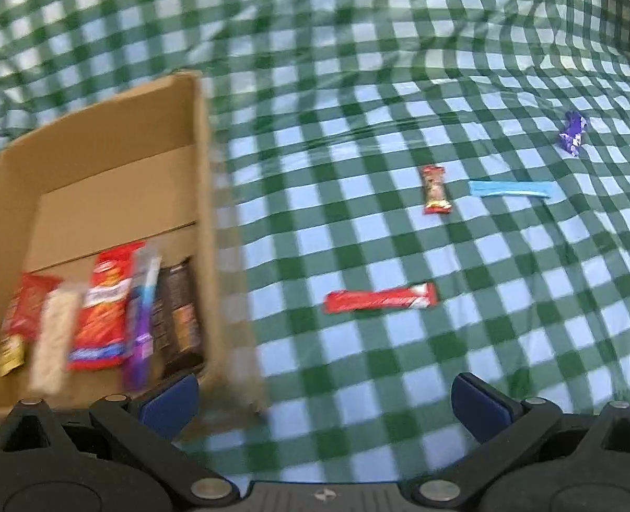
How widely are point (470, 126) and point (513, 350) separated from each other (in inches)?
11.90

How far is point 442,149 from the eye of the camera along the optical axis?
0.449 m

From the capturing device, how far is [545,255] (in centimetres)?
36.0

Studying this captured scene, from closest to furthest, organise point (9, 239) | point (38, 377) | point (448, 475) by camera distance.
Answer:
point (448, 475) < point (38, 377) < point (9, 239)

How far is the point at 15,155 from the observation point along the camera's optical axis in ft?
1.215

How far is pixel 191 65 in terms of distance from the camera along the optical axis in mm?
467

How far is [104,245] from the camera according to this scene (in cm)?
38.5

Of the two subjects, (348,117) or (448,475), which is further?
(348,117)

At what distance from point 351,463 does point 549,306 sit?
0.785ft

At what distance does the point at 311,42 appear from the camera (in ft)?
1.604

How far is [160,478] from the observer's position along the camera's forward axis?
0.059 metres

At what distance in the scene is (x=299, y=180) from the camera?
441 millimetres

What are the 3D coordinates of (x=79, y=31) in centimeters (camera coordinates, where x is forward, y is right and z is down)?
(43.0, -35.4, -34.2)

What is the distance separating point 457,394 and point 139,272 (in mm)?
306

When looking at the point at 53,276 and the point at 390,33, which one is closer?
the point at 53,276

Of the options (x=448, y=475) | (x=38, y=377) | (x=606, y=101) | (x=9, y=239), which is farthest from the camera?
(x=606, y=101)

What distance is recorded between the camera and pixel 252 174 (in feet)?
1.484

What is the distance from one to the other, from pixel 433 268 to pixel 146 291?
271 millimetres

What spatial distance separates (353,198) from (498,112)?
263 mm

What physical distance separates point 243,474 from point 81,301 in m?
0.226

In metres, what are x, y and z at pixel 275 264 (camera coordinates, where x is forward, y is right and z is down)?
(0.388, -0.039, 0.008)

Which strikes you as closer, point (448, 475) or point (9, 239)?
point (448, 475)

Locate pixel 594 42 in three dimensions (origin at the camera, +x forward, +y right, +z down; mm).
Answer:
(548, 560, -452)
